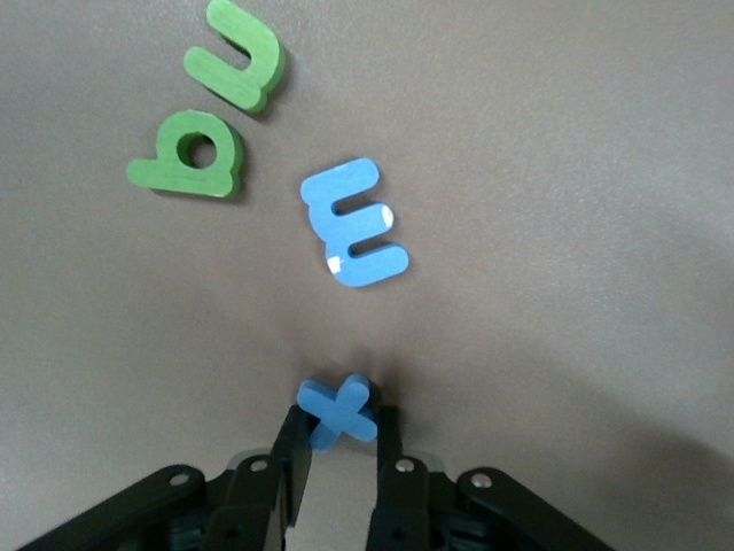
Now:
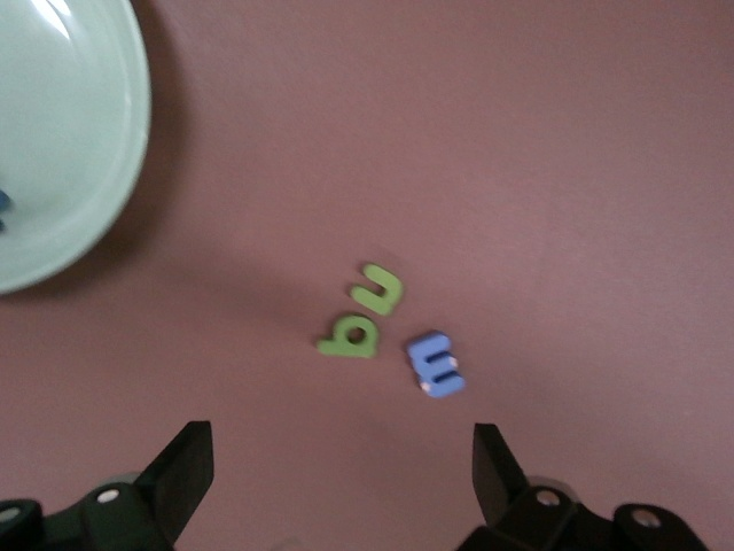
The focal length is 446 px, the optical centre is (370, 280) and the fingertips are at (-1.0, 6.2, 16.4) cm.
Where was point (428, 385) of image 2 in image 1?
[339, 261]
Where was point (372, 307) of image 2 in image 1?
[224, 91]
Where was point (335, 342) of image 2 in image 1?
[159, 163]
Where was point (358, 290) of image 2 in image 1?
[197, 55]
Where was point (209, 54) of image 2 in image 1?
out of view
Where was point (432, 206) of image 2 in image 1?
out of view
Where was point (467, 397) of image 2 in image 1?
[410, 291]
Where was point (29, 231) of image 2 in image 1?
out of view
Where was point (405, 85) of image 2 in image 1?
out of view
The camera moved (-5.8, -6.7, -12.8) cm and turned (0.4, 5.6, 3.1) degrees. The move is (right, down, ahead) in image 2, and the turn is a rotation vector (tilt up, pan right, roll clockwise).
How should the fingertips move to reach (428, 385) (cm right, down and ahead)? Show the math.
Same point in image 1: (339, 261)
Lens distortion: small
Without the rotation = (339, 261) rotated by (-0.4, -5.6, -3.1) degrees = (294, 267)
Parallax in x = 294 - 428 = -134 px
Pixels from centre = 294 - 370 = -76 px
Depth = (focal length × move right - pixels from centre × move ahead) / parallax = (446 × (-5.8) - (-76) × (-12.8)) / (-134) = (-2586.8 - 972.8) / (-134) = -3559.6 / (-134) = 26.6 cm
Right of the camera = (x - centre x) × depth / focal length = (428 - 370) × 26.6 / 446 = 3.5 cm
Down from the camera = (y - centre y) × depth / focal length = (385 - 280) × 26.6 / 446 = 6.3 cm
From the fingertips = (right, down, depth) - fingertips = (3.5, 6.3, 26.6) - (-1.0, 6.2, 16.4) = (4.5, 0.1, 10.2) cm
Would the fingertips close on that exact spot? no
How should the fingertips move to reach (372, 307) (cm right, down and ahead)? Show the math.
Same point in image 1: (224, 91)
Lens distortion: small
Without the rotation = (224, 91) rotated by (-0.4, -5.6, -3.1) degrees = (164, 97)
Parallax in y = 97 - 307 = -210 px
Pixels from centre = 97 - 280 = -183 px
Depth = (focal length × move down - pixels from centre × move ahead) / parallax = (446 × (-6.7) - (-183) × (-12.8)) / (-210) = (-2988.2 - 2342.4) / (-210) = -5330.6 / (-210) = 25.4 cm
Right of the camera = (x - centre x) × depth / focal length = (372 - 370) × 25.4 / 446 = 0.1 cm
Down from the camera = (y - centre y) × depth / focal length = (307 - 280) × 25.4 / 446 = 1.5 cm
From the fingertips = (right, down, depth) - fingertips = (0.1, 1.5, 25.4) - (-1.0, 6.2, 16.4) = (1.1, -4.7, 9.0) cm
Would the fingertips close on that exact spot? no
